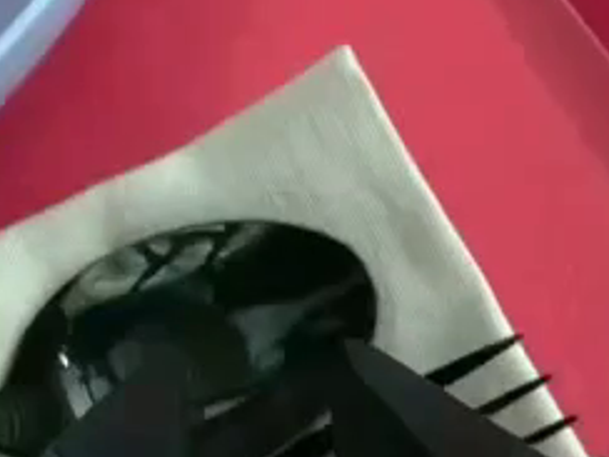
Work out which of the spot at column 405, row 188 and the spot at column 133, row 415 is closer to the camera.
The spot at column 133, row 415
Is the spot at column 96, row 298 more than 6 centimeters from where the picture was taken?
Yep
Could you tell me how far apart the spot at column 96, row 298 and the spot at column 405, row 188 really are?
5.3 centimeters
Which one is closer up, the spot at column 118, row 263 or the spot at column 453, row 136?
The spot at column 118, row 263
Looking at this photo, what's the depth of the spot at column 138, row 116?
16.2 centimeters
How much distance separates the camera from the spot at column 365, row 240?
12.8 centimeters
